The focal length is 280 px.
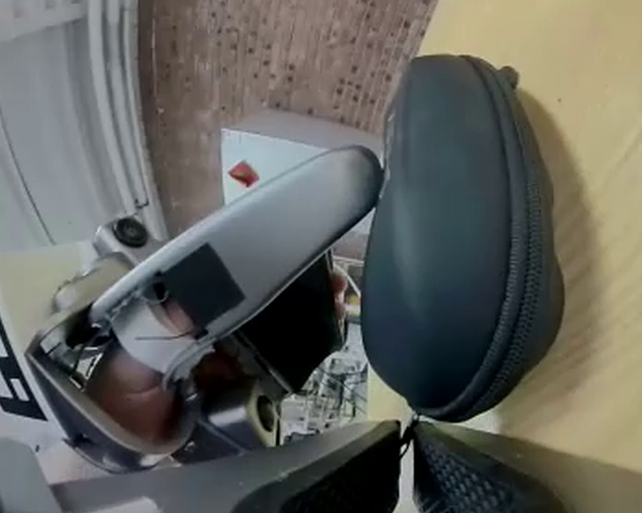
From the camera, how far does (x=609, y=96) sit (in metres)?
0.046

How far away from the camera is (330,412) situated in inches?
139.37

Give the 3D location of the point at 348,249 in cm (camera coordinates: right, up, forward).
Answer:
(26.2, 7.2, 271.5)

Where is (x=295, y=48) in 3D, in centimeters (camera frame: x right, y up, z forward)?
(-23.3, 132.3, 163.7)

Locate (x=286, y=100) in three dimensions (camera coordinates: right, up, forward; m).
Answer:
(-0.281, 1.073, 1.874)

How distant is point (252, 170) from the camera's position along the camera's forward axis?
1638 mm

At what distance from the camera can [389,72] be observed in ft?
5.351

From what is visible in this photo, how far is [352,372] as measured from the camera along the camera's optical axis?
3160 mm

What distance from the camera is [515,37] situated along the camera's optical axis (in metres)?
0.102

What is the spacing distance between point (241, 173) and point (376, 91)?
1.018m

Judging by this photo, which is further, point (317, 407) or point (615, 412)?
point (317, 407)

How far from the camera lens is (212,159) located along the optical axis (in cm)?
225.8

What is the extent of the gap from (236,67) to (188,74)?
36.6 cm

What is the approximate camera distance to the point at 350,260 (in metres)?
2.757

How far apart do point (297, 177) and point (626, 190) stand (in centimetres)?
10.3

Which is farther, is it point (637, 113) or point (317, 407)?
point (317, 407)

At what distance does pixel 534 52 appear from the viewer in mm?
85

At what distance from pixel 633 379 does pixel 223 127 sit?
2.402m

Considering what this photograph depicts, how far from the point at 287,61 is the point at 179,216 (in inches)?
67.87

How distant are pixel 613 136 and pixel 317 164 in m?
0.096
